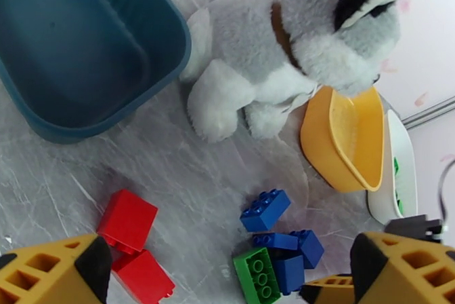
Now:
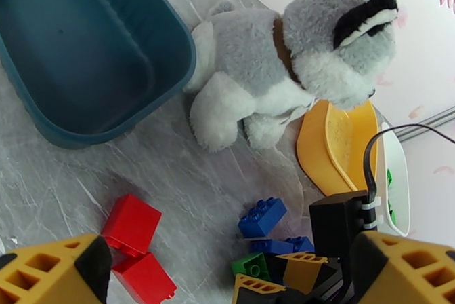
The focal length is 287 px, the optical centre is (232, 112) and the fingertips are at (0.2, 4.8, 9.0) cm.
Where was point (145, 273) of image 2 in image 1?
[141, 270]
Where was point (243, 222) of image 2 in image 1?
[245, 215]
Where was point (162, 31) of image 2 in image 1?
[156, 19]
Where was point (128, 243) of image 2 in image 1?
[123, 240]
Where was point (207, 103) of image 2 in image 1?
[204, 92]
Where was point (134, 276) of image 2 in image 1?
[130, 274]
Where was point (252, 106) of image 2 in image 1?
[252, 94]
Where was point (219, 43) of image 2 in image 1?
[215, 29]
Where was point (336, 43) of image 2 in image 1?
[337, 25]
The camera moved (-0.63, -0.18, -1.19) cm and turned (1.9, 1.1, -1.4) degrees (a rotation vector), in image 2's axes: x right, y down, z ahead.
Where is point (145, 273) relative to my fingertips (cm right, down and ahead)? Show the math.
Same point in image 1: (141, 270)
Lens distortion: small
With the camera's turn undone = (141, 270) rotated by (-1.9, -1.1, 1.4) degrees = (129, 281)
Disparity in x = 129 - 145 = -16 px
Pixels from centre = 129 - 232 = -103 px
Depth = (focal length * move right - pixels from centre * move ahead) / disparity = (287 * (-0.63) - (-103) * (-1.19)) / (-16) = (-180.81 - 122.57) / (-16) = -303.38 / (-16) = 19.0 cm
Right of the camera ~ -6.8 cm
Down from the camera ~ 12.6 cm
From the fingertips = (right, down, depth) - fingertips = (-6.8, 12.6, 19.0) - (0.2, 4.8, 9.0) = (-7.0, 7.8, 10.0) cm
Between the fingers? no
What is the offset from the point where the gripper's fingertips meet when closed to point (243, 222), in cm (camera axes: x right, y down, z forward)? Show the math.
Same point in image 1: (245, 215)
Lens distortion: small
With the camera's turn undone = (245, 215) rotated by (-1.9, -1.1, 1.4) degrees = (237, 226)
Disparity in x = 237 - 243 = -6 px, too small to triangulate
Depth ~ 29.1 cm
Right of the camera ~ 1.2 cm
Down from the camera ~ 11.7 cm
From the fingertips = (right, down, depth) - fingertips = (1.2, 11.7, 29.1) - (0.2, 4.8, 9.0) = (1.0, 6.9, 20.1) cm
Between the fingers? no
